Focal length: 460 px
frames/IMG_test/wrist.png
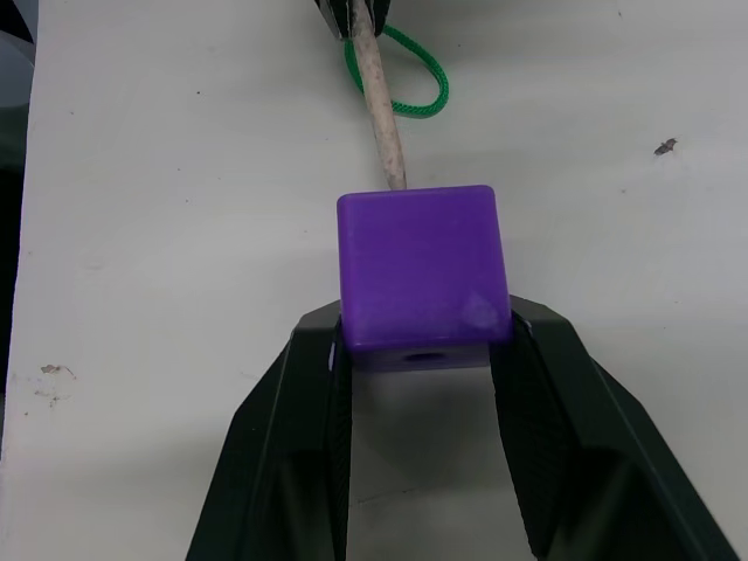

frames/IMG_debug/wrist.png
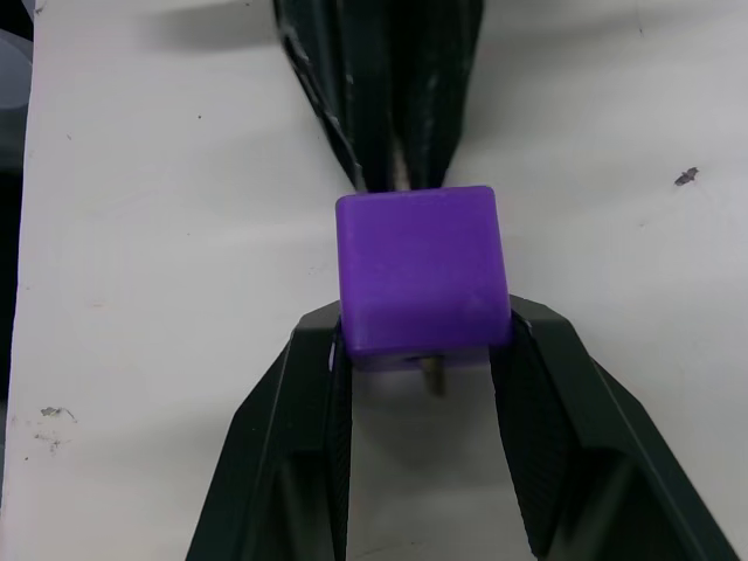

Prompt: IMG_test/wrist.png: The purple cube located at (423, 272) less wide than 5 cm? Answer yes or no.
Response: Yes.

